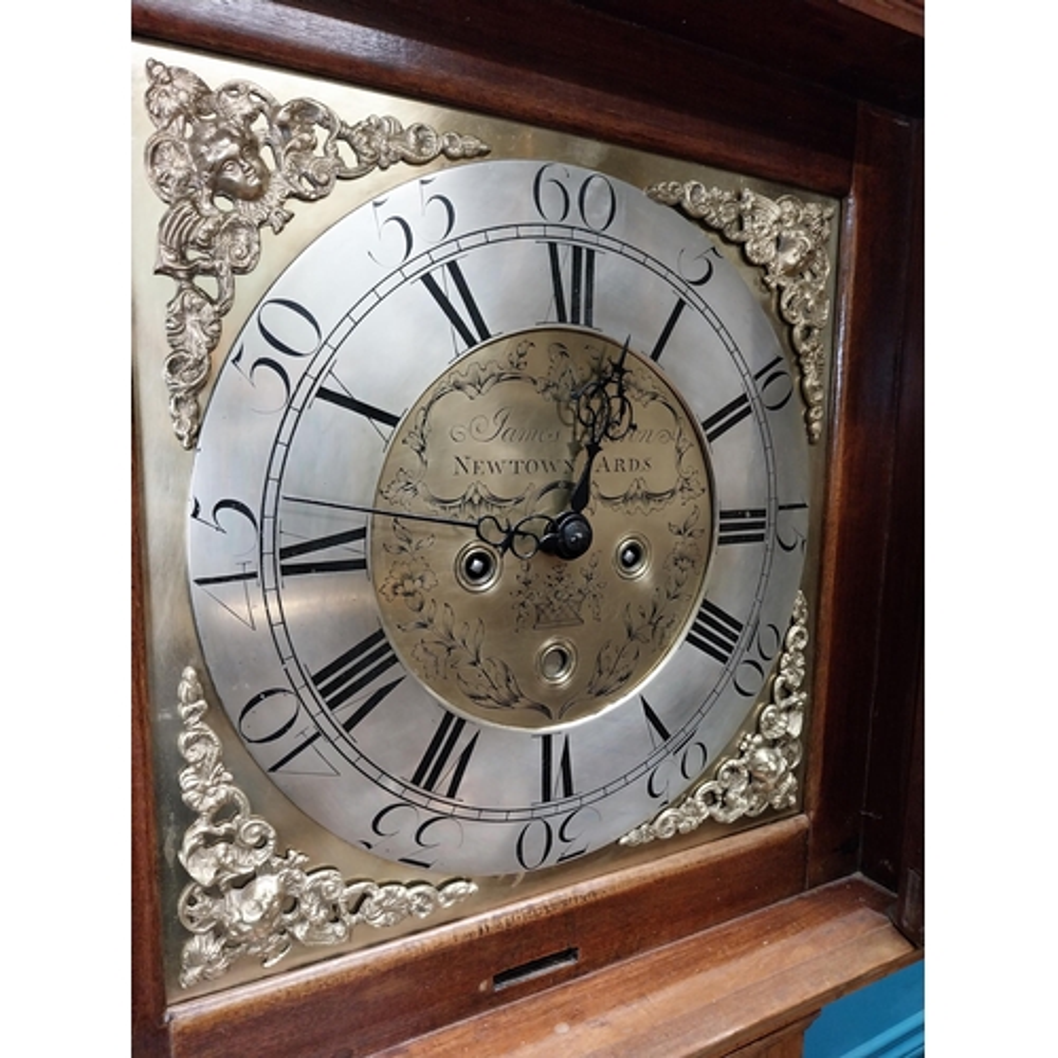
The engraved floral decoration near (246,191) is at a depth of 17.1 inches.
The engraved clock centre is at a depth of 19.6 inches.
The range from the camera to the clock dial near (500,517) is 19.2 inches.
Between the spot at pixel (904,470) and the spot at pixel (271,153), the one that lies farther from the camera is the spot at pixel (904,470).
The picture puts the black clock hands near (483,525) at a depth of 19.1 inches.
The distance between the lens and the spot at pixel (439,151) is 18.2 inches.
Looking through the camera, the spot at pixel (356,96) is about 17.7 inches away.
